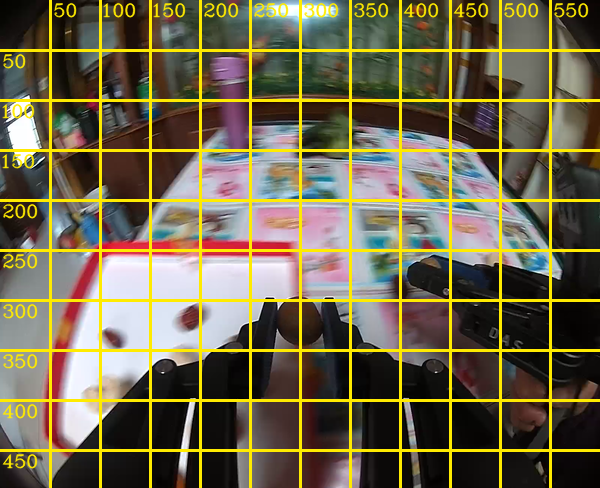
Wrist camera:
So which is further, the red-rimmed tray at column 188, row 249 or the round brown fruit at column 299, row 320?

the red-rimmed tray

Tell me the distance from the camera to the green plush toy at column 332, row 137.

398 mm

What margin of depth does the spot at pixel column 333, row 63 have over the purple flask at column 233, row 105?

594 mm

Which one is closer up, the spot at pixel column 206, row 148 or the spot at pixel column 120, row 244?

the spot at pixel column 120, row 244

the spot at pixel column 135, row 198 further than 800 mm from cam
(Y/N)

Y

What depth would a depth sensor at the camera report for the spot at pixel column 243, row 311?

209 mm

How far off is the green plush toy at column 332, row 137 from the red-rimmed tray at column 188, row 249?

327 mm

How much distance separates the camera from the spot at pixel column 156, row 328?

184 mm

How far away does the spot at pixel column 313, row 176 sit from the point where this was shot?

392 mm

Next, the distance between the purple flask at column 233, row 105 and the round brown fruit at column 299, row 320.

460 mm

